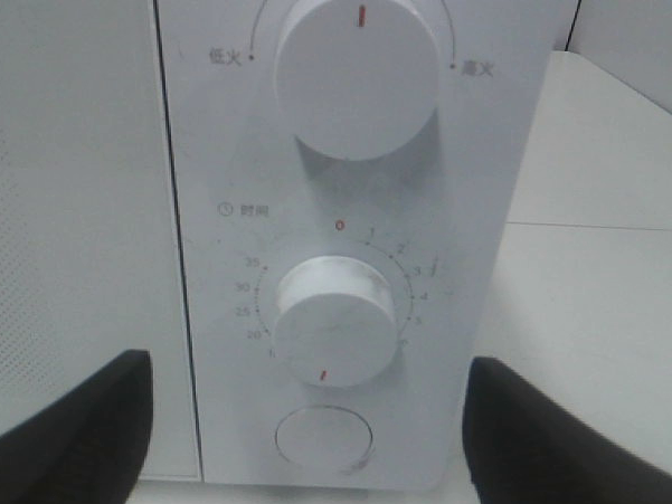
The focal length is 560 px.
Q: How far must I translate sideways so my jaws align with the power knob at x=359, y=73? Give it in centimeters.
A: right: 1.0cm
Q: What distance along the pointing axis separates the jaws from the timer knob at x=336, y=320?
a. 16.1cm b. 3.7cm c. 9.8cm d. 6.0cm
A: b
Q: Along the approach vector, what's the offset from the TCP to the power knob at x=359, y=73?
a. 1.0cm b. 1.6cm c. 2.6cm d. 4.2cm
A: c
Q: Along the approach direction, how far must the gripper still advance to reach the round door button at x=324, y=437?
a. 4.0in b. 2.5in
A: b
